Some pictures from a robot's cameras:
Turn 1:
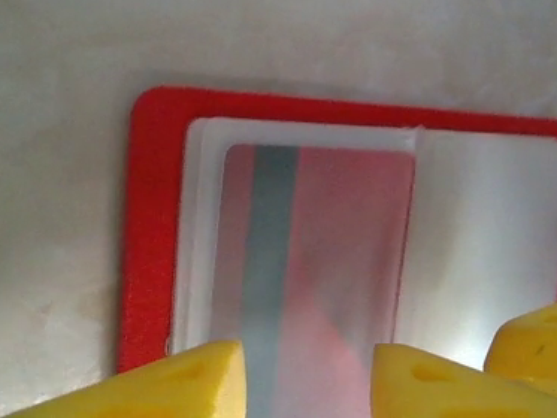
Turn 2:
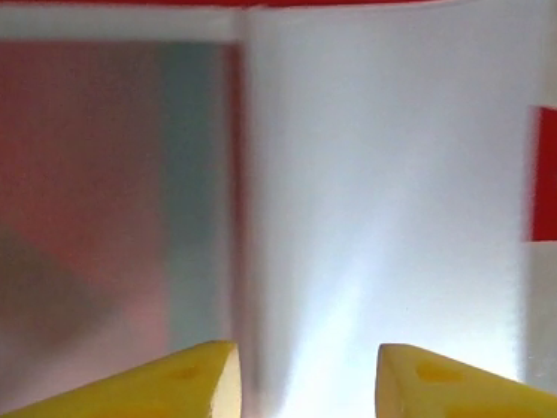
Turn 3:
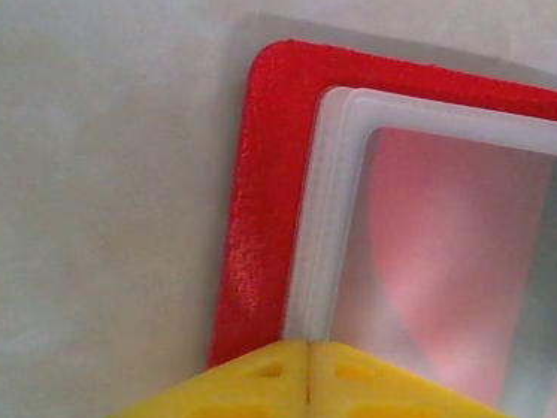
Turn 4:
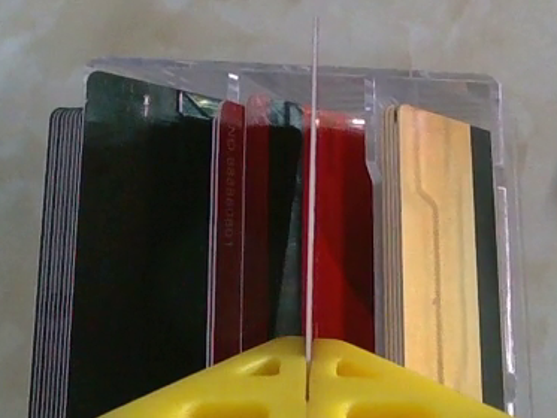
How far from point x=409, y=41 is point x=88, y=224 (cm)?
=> 12.4 cm.
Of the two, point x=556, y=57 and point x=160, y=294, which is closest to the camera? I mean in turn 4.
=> Point x=160, y=294.
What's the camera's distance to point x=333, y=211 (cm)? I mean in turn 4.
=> 15.1 cm.
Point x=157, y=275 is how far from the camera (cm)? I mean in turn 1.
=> 12.1 cm.
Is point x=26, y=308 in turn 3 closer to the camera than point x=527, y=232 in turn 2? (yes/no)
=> Yes.
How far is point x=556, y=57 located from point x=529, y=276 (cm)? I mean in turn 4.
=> 7.3 cm.
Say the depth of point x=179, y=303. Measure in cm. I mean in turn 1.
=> 12.4 cm.
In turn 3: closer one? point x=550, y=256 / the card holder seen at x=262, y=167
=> The card holder seen at x=262, y=167.
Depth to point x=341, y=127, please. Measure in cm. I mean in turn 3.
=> 9.1 cm.
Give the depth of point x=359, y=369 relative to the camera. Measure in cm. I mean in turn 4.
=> 8.3 cm.
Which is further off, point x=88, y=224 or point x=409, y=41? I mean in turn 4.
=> Point x=409, y=41.
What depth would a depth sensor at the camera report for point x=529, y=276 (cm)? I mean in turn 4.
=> 18.4 cm.
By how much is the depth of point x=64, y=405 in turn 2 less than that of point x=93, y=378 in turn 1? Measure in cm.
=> 5.0 cm.
